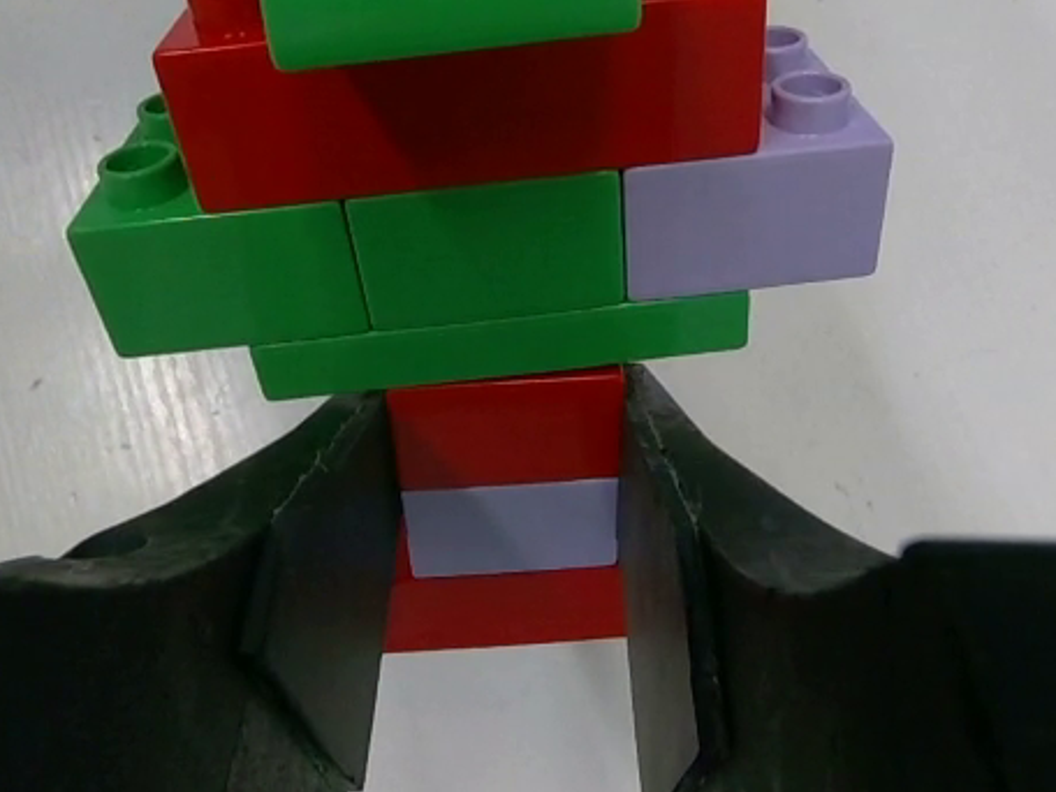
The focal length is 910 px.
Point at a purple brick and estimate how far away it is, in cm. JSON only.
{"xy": [790, 214], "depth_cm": 10.5}
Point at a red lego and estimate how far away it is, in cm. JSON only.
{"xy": [550, 424], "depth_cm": 12.5}
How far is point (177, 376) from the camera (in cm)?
27.1
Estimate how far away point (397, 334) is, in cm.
11.2
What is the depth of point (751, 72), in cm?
9.6
